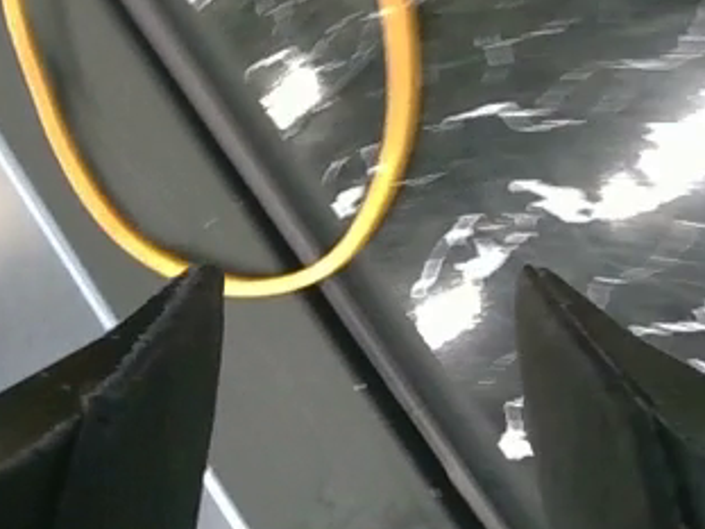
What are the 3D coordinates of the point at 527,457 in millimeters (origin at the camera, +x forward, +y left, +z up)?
(319, -61, -67)

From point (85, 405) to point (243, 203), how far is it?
0.276 metres

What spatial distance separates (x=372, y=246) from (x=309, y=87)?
0.205 feet

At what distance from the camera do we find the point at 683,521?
0.234 feet

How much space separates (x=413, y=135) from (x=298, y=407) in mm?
141

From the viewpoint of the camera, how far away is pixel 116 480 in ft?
0.303

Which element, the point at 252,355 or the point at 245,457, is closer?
the point at 252,355

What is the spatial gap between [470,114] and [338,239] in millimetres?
80

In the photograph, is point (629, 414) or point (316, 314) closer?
point (629, 414)

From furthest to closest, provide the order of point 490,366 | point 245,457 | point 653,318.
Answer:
1. point 245,457
2. point 490,366
3. point 653,318

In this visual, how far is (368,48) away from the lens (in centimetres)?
29.6

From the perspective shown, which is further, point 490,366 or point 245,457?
point 245,457

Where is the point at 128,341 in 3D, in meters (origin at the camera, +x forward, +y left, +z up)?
(0.109, 0.027, -0.009)

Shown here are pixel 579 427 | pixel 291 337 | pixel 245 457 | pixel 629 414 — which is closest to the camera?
pixel 629 414

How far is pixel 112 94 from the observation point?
384mm

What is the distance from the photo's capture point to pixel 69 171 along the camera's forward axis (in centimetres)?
40.8

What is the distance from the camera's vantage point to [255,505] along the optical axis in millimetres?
426

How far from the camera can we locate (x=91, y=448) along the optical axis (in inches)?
3.33

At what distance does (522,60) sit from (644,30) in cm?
3.9

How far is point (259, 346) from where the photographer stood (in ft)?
1.258

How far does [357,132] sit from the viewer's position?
12.32 inches

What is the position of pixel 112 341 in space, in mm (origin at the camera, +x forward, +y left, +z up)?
(110, 29, -9)

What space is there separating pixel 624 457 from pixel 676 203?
18.1cm
